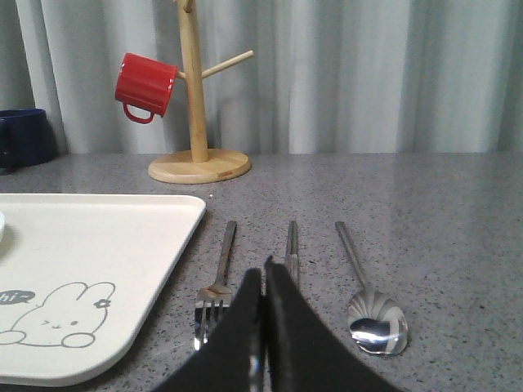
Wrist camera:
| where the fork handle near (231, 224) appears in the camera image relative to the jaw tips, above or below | above |
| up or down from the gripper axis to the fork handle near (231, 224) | down |
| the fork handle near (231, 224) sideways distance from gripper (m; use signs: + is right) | -0.03 |
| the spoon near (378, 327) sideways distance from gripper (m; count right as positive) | 0.07 |
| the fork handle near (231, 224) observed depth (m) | 0.41 |
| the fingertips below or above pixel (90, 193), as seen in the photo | below |
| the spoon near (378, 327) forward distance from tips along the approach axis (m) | 0.11 |
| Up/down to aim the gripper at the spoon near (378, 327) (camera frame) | down |
